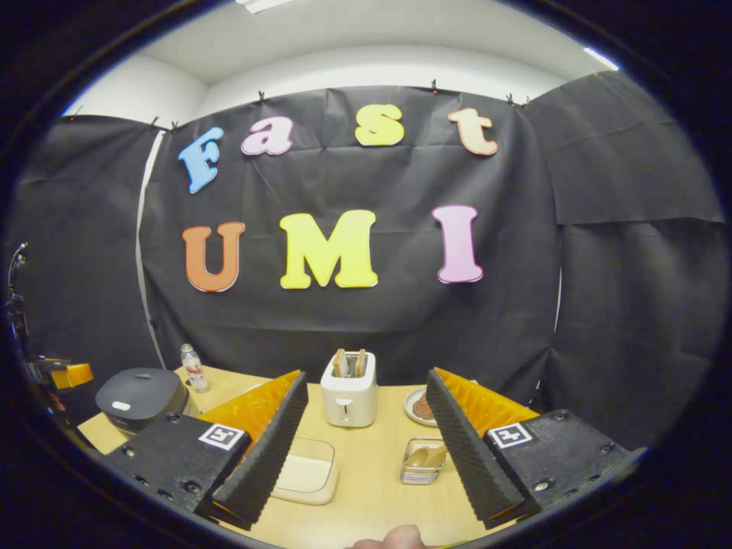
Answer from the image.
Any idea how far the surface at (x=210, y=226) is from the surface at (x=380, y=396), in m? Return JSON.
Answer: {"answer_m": 0.990}
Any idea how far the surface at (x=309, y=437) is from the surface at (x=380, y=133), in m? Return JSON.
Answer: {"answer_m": 1.228}
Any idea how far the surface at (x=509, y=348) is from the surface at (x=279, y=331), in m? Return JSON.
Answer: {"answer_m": 0.915}
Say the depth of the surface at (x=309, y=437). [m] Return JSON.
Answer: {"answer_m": 0.476}
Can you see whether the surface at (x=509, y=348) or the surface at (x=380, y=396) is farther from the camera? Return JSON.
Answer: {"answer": "surface at (x=509, y=348)"}
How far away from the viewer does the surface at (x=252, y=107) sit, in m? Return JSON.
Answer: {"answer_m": 0.860}
